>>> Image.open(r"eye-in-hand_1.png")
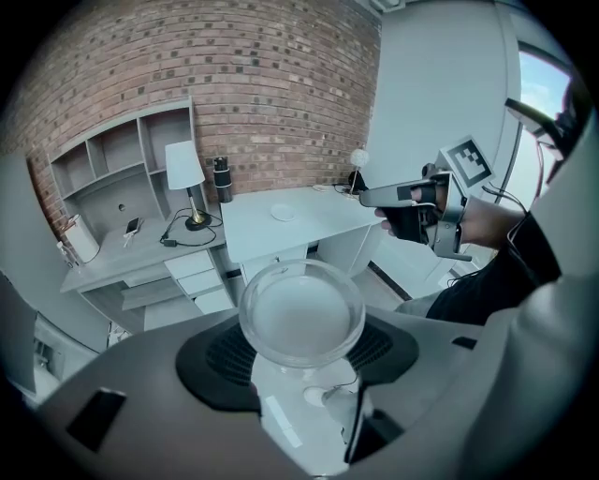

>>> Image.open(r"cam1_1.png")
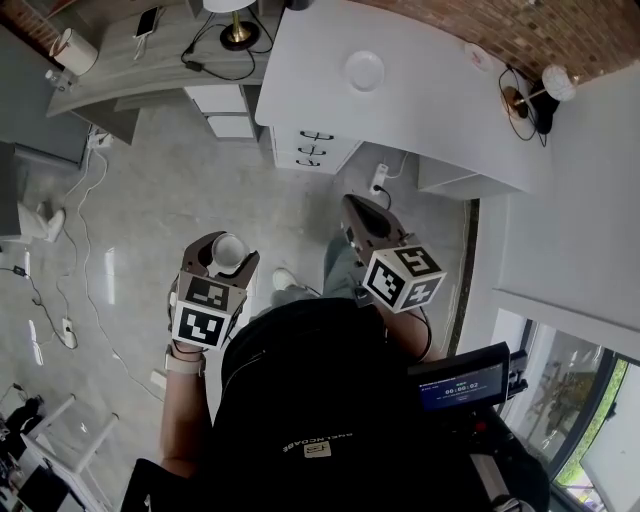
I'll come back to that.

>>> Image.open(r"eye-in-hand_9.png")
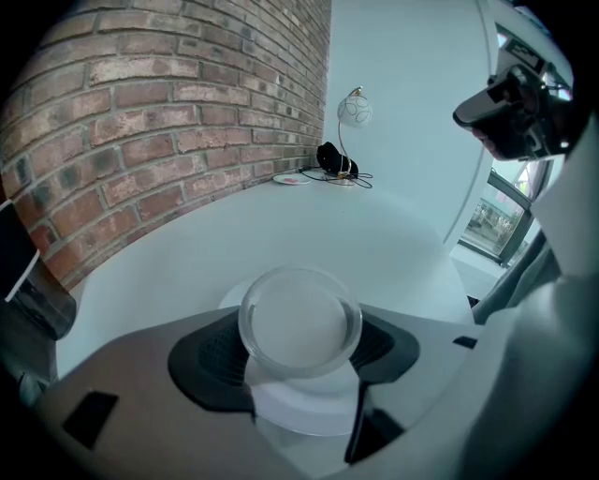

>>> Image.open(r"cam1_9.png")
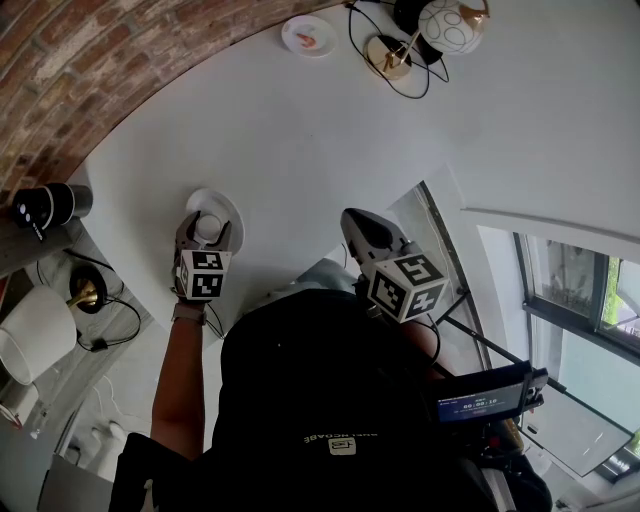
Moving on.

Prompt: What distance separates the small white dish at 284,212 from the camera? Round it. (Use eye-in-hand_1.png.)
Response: ~73 centimeters

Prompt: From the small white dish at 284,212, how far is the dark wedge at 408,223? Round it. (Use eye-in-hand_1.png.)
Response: ~60 centimeters

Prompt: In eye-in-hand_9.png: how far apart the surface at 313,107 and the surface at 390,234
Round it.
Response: ~81 centimeters

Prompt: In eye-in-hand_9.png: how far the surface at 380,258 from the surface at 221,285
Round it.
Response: ~24 centimeters

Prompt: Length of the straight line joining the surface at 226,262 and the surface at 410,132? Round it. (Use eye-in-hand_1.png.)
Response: ~177 centimeters

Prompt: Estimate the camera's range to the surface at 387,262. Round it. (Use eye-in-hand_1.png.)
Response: ~125 centimeters

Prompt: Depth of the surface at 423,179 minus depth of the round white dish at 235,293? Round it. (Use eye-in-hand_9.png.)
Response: ~55 centimeters

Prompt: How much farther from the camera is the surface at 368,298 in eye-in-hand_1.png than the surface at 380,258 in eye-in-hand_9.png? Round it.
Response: 95 centimeters

